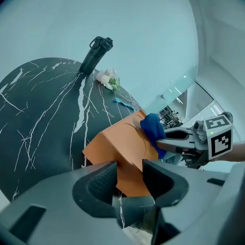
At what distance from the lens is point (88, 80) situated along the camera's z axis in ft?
1.08

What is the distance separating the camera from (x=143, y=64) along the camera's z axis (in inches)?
40.79

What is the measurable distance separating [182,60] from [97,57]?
6.363 feet

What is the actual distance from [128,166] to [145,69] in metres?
1.47

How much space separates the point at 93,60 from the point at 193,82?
3079 mm

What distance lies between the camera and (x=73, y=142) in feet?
0.45

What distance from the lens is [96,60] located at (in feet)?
1.04

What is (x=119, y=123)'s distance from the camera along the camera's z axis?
5.84 inches

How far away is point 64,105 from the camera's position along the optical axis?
6.70 inches

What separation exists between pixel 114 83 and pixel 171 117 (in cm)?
405.4

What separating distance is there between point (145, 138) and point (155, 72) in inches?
60.83

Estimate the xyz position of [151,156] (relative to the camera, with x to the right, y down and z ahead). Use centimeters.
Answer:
(6.4, 7.5, 15.3)

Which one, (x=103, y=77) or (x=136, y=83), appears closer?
(x=103, y=77)

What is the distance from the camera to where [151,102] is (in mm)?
1950

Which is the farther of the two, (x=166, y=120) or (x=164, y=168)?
(x=166, y=120)

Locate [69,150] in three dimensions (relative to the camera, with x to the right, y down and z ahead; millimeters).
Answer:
(-99, 52, 124)

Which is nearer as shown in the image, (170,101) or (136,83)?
(136,83)

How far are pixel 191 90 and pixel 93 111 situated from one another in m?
3.67

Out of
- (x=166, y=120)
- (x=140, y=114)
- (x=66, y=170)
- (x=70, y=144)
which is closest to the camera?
(x=66, y=170)

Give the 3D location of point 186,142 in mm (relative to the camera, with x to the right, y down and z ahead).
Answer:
(152, 48, 146)

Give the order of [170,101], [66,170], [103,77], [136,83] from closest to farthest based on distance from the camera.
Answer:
[66,170]
[103,77]
[136,83]
[170,101]

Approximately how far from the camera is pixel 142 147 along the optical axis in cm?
15.3

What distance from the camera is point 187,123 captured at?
6.692 ft
